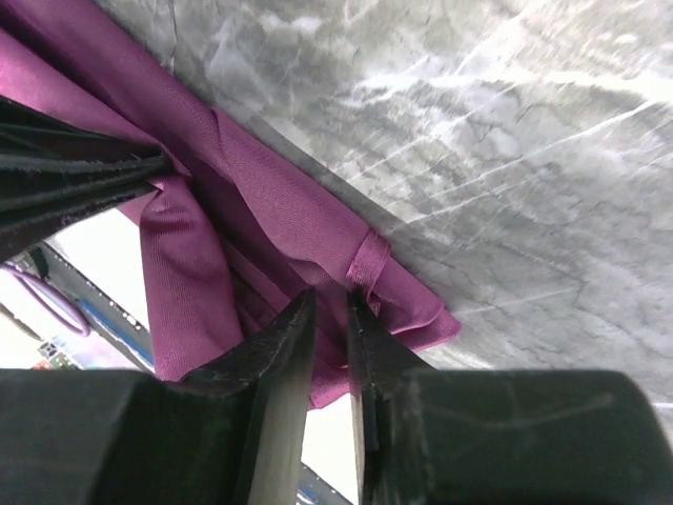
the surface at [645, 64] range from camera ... 7cm
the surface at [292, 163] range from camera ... 13cm
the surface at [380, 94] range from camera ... 10cm
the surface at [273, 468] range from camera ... 8cm
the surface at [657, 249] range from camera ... 9cm
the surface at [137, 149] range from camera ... 14cm
